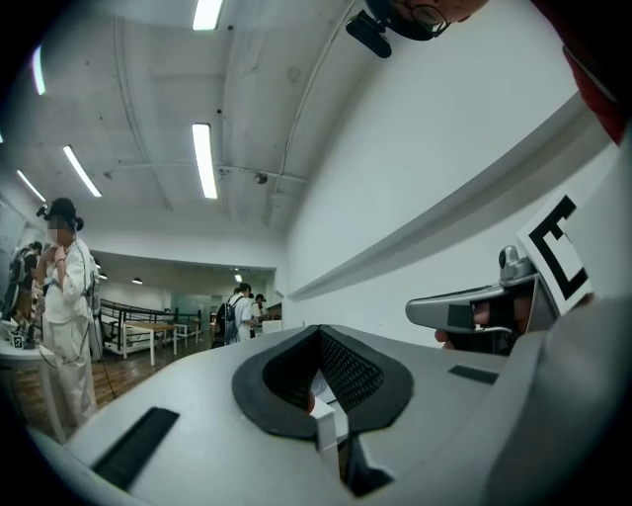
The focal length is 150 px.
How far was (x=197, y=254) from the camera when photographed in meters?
2.55

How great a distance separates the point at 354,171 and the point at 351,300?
1104 mm

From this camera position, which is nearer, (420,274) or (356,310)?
(420,274)

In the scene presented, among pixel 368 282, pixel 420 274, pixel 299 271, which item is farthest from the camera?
pixel 299 271

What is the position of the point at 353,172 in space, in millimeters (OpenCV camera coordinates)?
(290, -647, 1116)

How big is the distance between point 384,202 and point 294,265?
1.93 metres

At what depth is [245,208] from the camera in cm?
287.2

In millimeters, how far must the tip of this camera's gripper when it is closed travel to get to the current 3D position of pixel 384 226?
799

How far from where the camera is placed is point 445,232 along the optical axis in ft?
1.97

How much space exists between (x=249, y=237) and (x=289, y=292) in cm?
154.0

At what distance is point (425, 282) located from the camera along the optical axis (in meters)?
0.69

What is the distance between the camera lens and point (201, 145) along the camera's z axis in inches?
47.15

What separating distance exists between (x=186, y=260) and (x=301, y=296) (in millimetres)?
2437

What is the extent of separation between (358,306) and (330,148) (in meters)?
1.73

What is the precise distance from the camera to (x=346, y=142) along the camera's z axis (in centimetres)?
122.6

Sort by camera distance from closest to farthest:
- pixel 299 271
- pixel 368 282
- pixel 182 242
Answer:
pixel 368 282
pixel 299 271
pixel 182 242

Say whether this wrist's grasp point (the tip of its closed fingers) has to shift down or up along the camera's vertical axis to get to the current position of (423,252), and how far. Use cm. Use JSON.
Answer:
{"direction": "up", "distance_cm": 4.8}

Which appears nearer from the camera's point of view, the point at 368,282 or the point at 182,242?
the point at 368,282

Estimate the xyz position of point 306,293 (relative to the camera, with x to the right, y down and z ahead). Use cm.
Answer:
(-17.5, 66.4, 232.1)

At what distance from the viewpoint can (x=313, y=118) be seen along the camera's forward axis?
4.629 ft

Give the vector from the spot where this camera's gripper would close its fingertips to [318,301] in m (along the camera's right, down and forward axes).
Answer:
(0.004, 0.611, 1.786)

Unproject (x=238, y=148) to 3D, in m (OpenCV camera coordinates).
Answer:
(-1.132, -1.474, 1.736)

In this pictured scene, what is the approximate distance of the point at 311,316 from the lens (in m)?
2.06

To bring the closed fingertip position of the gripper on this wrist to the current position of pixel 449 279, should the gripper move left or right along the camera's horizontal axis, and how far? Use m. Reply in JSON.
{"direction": "right", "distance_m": 0.624}

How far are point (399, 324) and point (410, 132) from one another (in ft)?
3.67

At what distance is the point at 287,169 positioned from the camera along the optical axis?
2071mm

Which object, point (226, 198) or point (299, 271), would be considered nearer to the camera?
point (299, 271)
